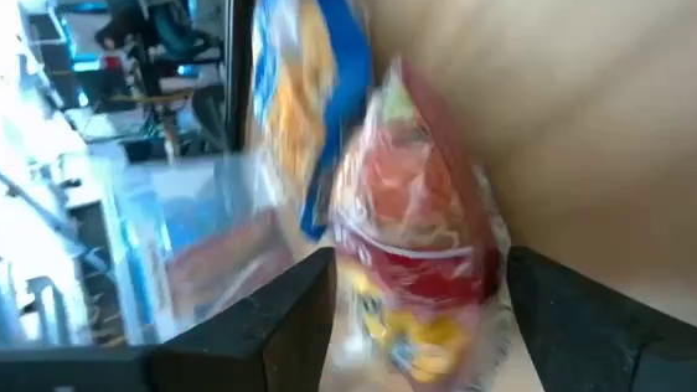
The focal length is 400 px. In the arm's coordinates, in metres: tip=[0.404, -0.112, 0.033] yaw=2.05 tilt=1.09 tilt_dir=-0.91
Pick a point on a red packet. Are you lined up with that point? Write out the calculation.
Red packet: pixel (422, 276)
Spot straight below the gripper: (440, 256)
Gap right in the image ≈ -0.001 m
Gap up in the image ≈ -0.007 m
Image right, in the arm's axes = (cos(yaw), sin(yaw)) = (cos(2.05), sin(2.05)) = (-0.461, 0.887)
Image up, in the arm's axes = (-sin(yaw), cos(yaw)) = (-0.887, -0.461)
Move = gap right × image right + gap up × image up = -0.001 × (-0.461, 0.887) + (-0.007) × (-0.887, -0.461) = (0.007, 0.002) m
New position = tip + move = (0.404, -0.112) + (0.007, 0.002) = (0.411, -0.110) m
Distance to move = √(0.007² + 0.002²) = 0.007 m
Lined up (within 0.02 m)? 0.007 < 0.02, so yes
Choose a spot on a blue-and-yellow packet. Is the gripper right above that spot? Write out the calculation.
Blue-and-yellow packet: pixel (305, 103)
Spot straight below the gripper: (440, 256)
Gap right in the image ≈ -0.105 m
Gap up in the image ≈ 0.015 m
Image right, in the arm's axes = (cos(yaw), sin(yaw)) = (cos(2.05), sin(2.05)) = (-0.461, 0.887)
Image up, in the arm's axes = (-sin(yaw), cos(yaw)) = (-0.887, -0.461)
Move = gap right × image right + gap up × image up = -0.105 × (-0.461, 0.887) + 0.015 × (-0.887, -0.461) = (0.035, -0.100) m
New position = tip + move = (0.404, -0.112) + (0.035, -0.100) = (0.439, -0.212) m
Distance to move = √(0.035² + (-0.100)²) = 0.106 m
Lined up (within 0.02 m)? 0.106 ≥ 0.02, so no
